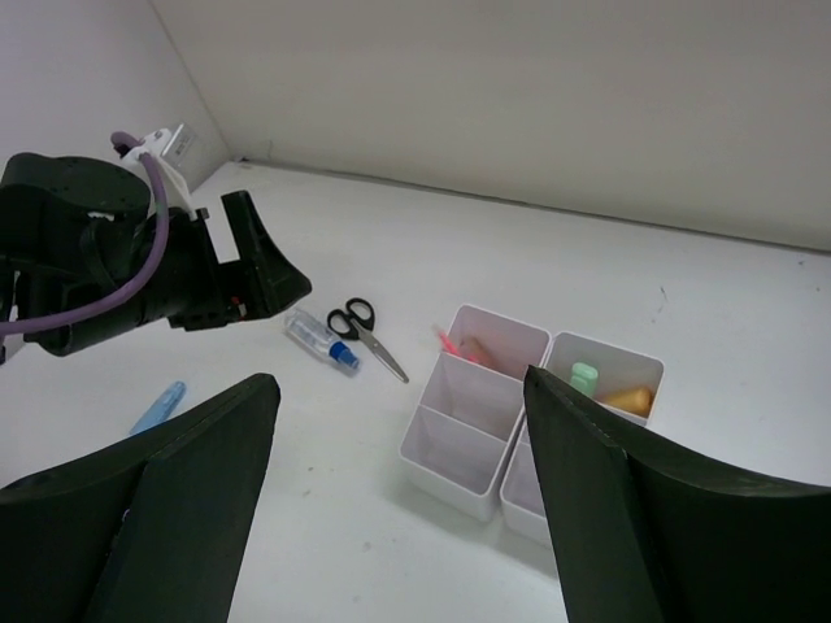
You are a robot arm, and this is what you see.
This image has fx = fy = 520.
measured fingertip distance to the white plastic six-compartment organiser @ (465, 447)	364 millimeters.
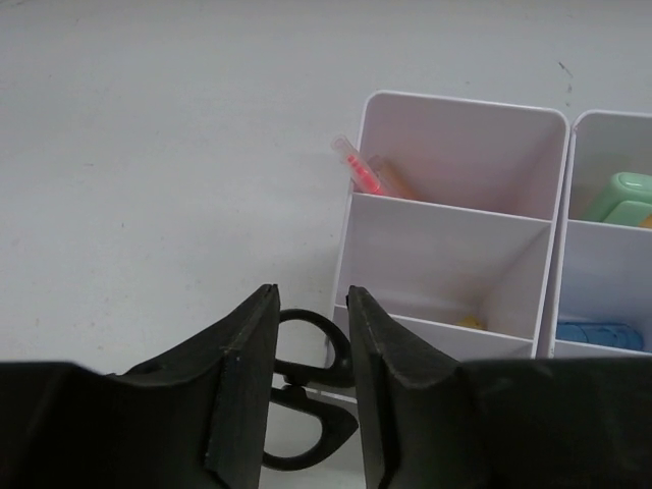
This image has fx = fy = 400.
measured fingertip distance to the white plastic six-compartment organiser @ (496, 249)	108 millimeters.
